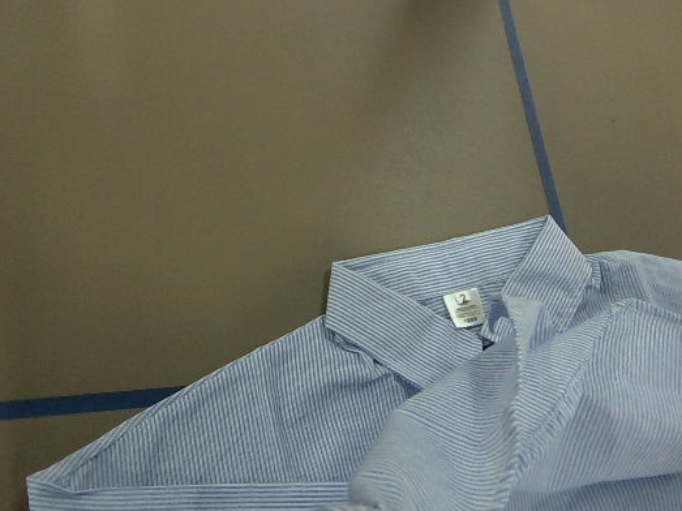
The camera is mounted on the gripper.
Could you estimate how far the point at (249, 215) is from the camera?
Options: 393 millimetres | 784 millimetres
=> 393 millimetres
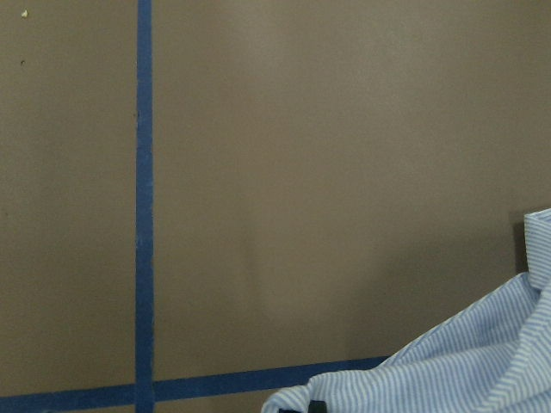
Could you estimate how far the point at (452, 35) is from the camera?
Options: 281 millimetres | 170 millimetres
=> 281 millimetres
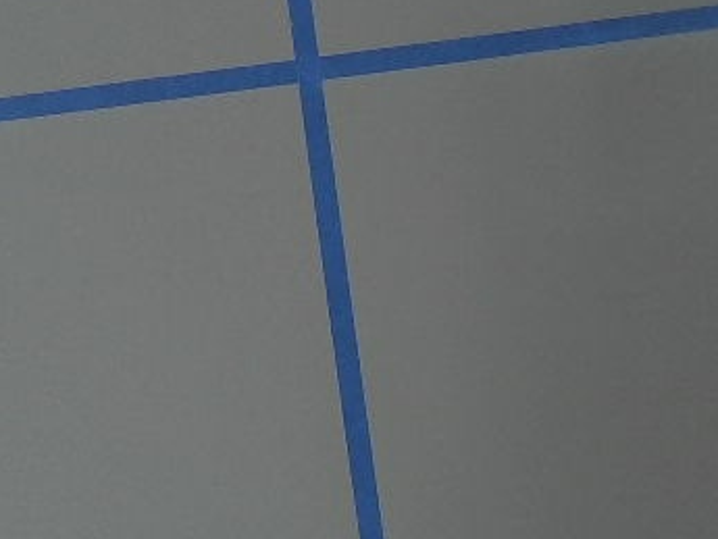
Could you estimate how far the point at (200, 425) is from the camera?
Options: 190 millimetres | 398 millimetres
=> 398 millimetres
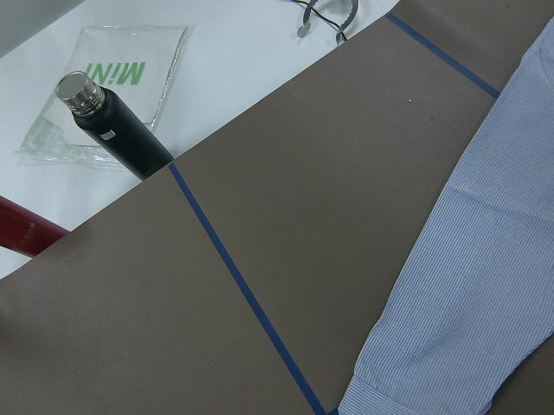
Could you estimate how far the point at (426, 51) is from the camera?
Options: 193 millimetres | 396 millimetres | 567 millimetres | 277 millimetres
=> 567 millimetres
